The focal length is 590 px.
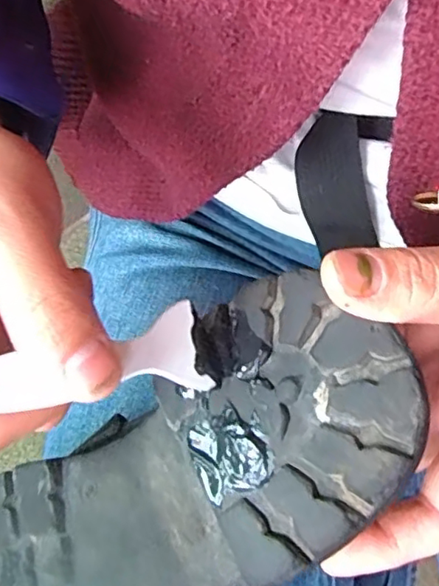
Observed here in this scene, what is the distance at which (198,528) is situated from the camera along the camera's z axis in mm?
196

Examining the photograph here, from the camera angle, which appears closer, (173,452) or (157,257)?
(173,452)

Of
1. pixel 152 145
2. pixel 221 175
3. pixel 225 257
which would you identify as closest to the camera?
pixel 221 175

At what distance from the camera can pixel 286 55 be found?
18.9 cm

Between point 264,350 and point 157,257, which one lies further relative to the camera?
point 157,257

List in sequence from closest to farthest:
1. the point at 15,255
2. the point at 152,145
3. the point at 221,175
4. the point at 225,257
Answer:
the point at 15,255, the point at 221,175, the point at 152,145, the point at 225,257

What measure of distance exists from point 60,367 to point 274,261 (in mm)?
186

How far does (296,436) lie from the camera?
172 millimetres

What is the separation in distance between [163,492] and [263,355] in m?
0.064

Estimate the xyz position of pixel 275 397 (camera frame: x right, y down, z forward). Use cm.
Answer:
(1.7, 3.1, 17.7)

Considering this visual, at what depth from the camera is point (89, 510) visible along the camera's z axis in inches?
8.61

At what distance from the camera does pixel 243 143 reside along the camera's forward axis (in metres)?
0.235

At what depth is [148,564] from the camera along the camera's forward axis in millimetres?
201

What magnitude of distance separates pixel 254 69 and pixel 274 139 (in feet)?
0.086

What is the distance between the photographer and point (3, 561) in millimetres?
234

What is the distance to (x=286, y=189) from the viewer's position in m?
0.273

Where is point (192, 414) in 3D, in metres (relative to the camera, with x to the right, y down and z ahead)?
(-0.009, 0.040, 0.194)

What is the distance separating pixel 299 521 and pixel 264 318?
59mm

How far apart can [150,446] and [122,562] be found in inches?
1.55

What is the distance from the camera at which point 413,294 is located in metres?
0.164

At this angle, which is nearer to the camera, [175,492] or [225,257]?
[175,492]

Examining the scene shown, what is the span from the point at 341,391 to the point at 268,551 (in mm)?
49

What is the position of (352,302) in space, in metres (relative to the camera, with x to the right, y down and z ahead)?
(0.036, 0.003, 0.161)
